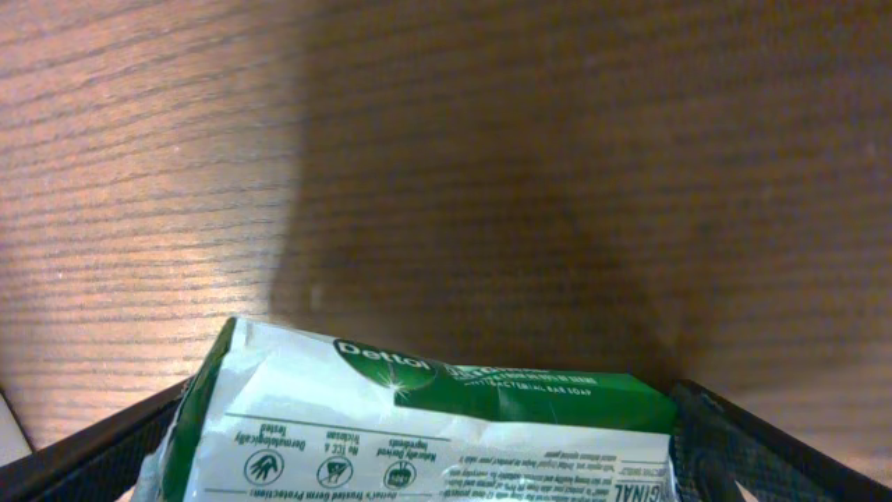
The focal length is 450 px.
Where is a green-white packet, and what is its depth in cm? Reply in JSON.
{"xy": [324, 419], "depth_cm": 7.1}
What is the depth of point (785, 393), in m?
0.091
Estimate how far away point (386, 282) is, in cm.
9.9
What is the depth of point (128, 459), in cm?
6.7
